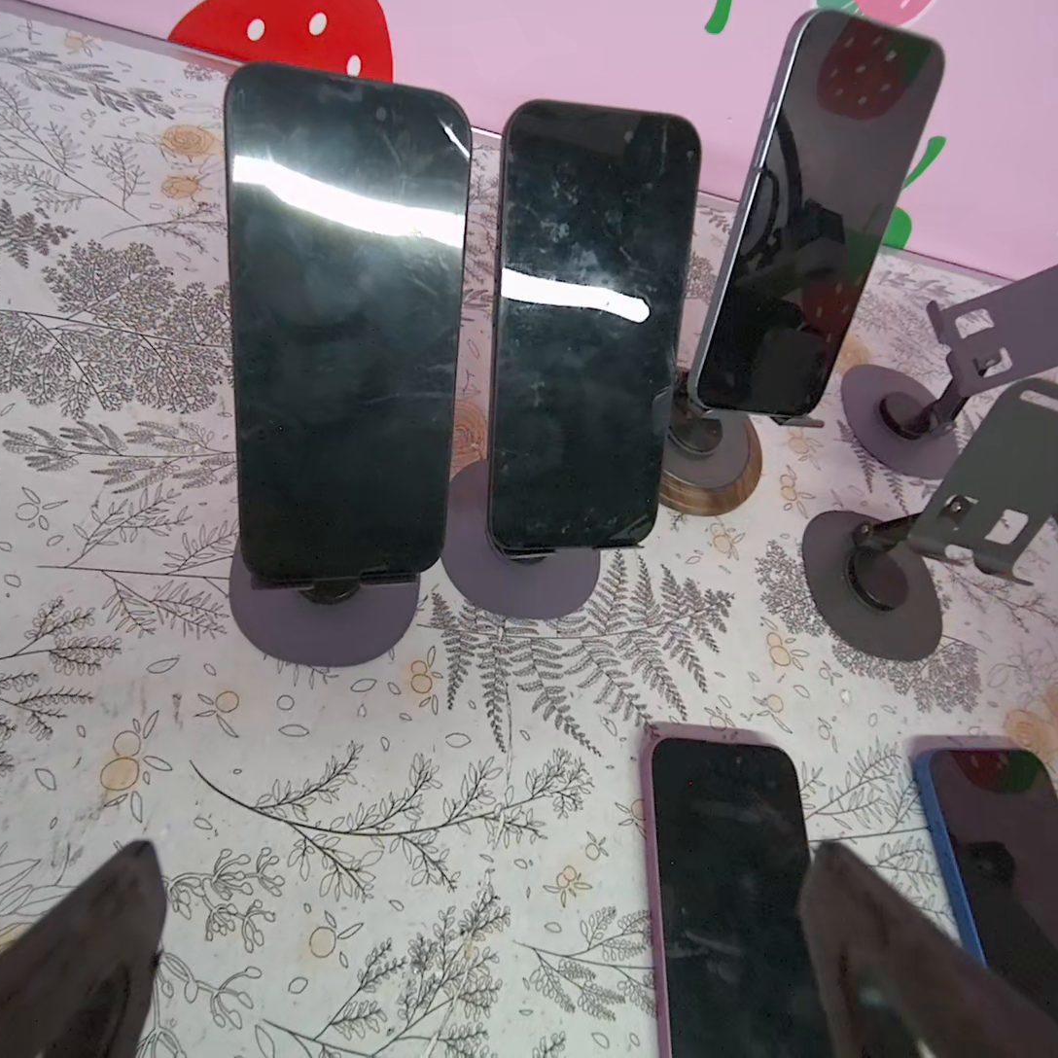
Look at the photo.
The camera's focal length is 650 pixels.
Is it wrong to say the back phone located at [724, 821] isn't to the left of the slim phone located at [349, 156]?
no
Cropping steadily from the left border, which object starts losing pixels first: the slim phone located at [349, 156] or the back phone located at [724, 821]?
the slim phone
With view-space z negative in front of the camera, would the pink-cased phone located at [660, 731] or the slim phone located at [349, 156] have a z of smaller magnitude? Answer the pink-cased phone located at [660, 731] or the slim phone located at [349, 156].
the slim phone
